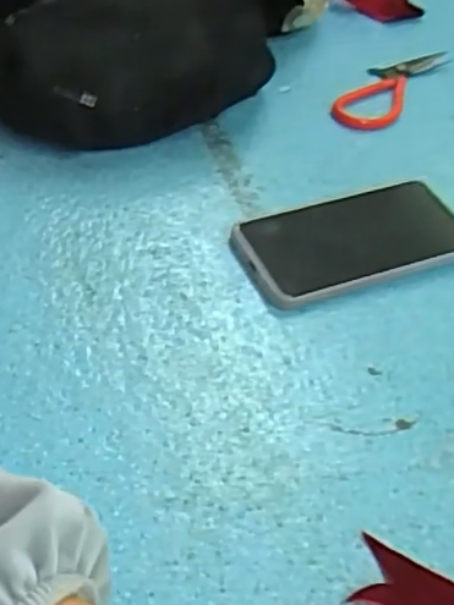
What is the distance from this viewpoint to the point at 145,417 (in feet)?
1.46

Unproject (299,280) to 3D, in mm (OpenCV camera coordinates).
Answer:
(46, -15, 523)

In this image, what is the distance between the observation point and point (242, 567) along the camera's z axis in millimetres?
398

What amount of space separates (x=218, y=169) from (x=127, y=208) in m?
0.09

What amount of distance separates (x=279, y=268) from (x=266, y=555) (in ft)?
0.65

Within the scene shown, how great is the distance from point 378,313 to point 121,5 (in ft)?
0.96

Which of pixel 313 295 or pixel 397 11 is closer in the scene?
pixel 313 295

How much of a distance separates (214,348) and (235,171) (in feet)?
0.56

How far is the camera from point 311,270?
1.725 feet

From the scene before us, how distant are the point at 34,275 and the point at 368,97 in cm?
35.4

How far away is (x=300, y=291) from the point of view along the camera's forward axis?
1.703ft

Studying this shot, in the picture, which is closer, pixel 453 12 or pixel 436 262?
pixel 436 262

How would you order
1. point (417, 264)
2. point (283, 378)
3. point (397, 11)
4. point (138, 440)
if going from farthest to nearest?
1. point (397, 11)
2. point (417, 264)
3. point (283, 378)
4. point (138, 440)

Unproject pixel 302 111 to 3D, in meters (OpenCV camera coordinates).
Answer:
(0.062, -0.163, 0.666)

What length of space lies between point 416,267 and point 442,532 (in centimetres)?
18.9

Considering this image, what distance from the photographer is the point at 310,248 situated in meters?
0.54

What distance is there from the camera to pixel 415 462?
457 mm

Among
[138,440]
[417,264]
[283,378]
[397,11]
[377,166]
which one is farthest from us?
[397,11]

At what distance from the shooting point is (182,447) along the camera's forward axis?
0.43 meters

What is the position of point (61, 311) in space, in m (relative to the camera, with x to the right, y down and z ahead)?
(-0.105, 0.005, 0.478)

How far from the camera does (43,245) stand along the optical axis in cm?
51.3

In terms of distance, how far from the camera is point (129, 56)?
55.8cm

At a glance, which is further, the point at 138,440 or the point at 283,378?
the point at 283,378
